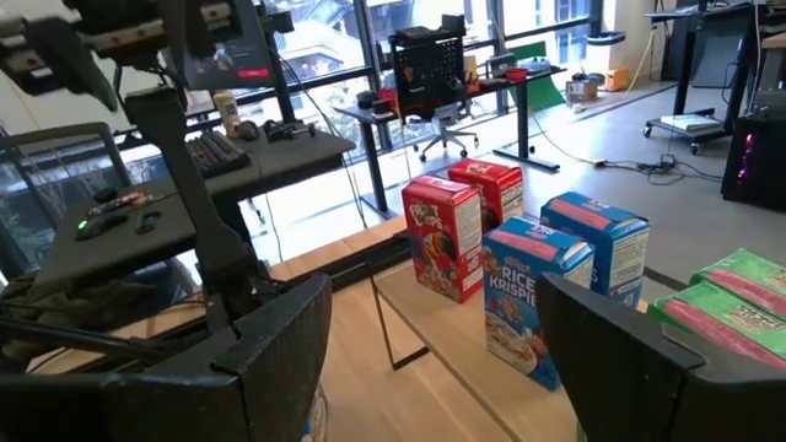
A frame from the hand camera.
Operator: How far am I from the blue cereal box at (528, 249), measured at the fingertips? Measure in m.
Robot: 0.193 meters
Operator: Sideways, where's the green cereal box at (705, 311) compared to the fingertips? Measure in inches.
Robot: Right 5.8 inches
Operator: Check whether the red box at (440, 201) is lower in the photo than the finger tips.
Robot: No
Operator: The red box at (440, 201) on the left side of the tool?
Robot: No
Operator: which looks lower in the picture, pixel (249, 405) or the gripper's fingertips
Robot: Pixel (249, 405)
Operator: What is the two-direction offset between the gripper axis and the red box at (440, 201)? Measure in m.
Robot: Right 0.027 meters and down 0.064 meters
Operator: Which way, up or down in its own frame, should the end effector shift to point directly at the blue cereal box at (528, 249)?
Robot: Down
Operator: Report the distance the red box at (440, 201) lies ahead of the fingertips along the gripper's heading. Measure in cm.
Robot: 27.6 centimeters
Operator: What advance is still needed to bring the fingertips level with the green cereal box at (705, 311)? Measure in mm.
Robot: 80 millimeters
